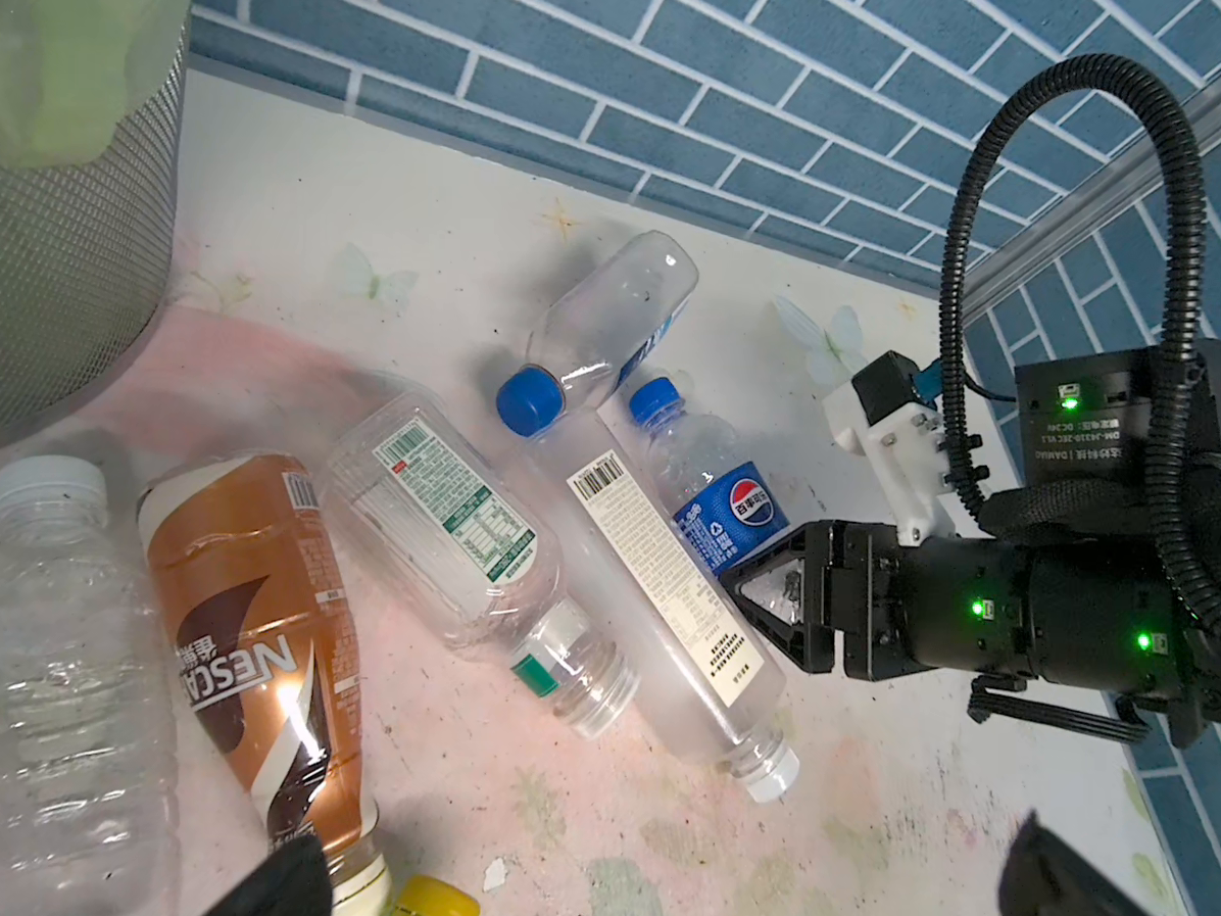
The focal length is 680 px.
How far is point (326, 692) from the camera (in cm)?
24.7
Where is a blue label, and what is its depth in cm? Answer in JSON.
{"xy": [733, 519], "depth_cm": 37.8}
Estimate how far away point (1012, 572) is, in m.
0.288
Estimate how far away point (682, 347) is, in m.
0.498
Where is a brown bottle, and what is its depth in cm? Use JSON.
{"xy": [230, 519], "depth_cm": 24.3}
